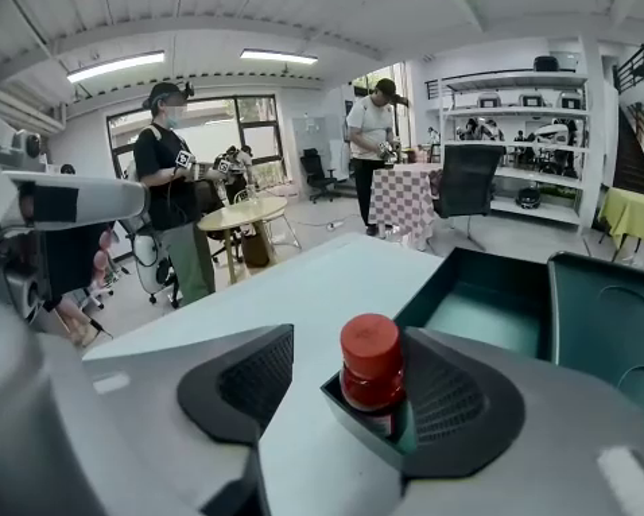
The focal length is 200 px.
Question: What's the as-the-crow-flies distance from point column 503, row 187 to point column 291, row 140? Give it in feet. Roughly is fine.
Answer: 14 feet

Question: Which is the far one, point column 313, row 258 or point column 244, row 293?
Answer: point column 313, row 258

Question: Camera-to-point column 291, row 140 range? Give it in feet. Roughly is fine.
Answer: 13 feet

Question: Relative to point column 503, row 187, how far back does point column 319, row 134 sit? Give it in feet. Roughly is fine.
Answer: 6 feet

